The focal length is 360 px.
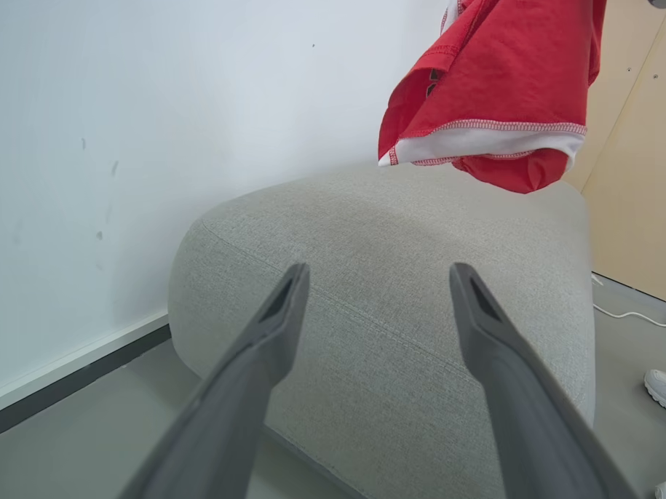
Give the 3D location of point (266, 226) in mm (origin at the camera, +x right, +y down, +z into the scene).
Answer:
(-83, -29, 472)

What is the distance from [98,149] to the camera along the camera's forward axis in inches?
19.32

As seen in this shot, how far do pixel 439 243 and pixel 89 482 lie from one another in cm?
57.3

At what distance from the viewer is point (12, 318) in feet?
1.58

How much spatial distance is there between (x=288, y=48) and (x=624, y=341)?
1228 mm

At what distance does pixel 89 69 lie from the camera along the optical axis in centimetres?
44.8

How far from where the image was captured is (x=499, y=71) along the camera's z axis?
0.26 m

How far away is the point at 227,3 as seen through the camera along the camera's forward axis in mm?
547

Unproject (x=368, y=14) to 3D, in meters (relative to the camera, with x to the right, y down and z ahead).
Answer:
(0.083, -0.539, 0.807)

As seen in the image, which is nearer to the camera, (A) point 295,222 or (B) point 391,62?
(A) point 295,222

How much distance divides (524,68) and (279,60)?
0.52 metres

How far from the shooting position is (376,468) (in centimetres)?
38.0

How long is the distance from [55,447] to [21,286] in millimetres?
235

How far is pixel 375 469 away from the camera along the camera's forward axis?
0.38 meters

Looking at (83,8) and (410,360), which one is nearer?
(410,360)

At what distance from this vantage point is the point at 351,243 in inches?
17.74

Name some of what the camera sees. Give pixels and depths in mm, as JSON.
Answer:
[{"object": "wall", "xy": [55, 166], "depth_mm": 460}]

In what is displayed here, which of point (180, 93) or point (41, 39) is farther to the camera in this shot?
point (180, 93)
